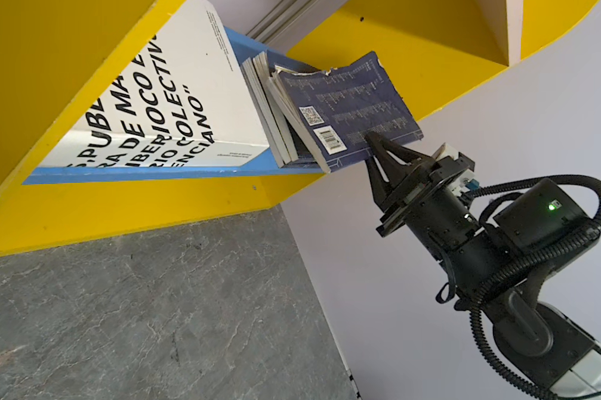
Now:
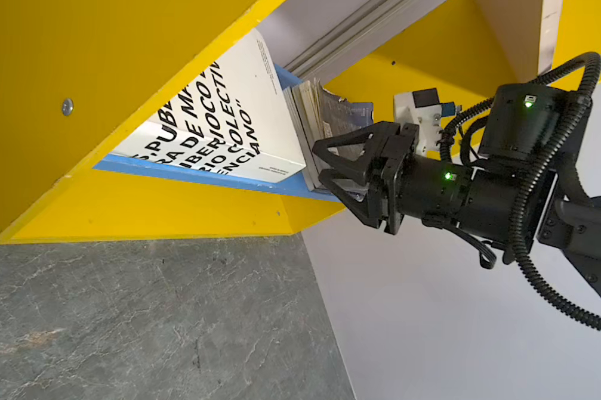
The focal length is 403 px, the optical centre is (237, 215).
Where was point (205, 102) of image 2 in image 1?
[145, 95]
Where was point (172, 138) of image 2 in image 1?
[107, 142]
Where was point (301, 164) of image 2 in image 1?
[265, 145]
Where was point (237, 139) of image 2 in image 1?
[185, 131]
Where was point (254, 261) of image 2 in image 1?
[231, 241]
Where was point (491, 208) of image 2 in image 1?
moved
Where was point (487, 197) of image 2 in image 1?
moved
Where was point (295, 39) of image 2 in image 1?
out of view
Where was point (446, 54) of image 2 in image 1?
[416, 5]
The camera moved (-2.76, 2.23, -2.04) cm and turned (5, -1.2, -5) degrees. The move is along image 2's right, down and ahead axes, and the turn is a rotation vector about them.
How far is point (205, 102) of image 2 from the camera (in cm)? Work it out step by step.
Same point in image 1: (145, 95)
Lens distortion: small, but non-square pixels can throw off triangulation
Estimated depth: about 30.7 cm
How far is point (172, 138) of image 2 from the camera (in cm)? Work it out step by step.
Same point in image 1: (107, 142)
Lens distortion: small
Without the rotation = (107, 142) rotated by (-5, 1.2, 5) degrees = (123, 168)
Parallax in x = 123 - 172 = -49 px
Pixels from centre = 123 - 237 = -114 px
Depth = (focal length * move right - pixels from centre * move ahead) / parallax = (403 * (-2.76) - (-114) * (-2.04)) / (-49) = (-1112.28 - 232.56) / (-49) = -1344.84 / (-49) = 27.4 cm
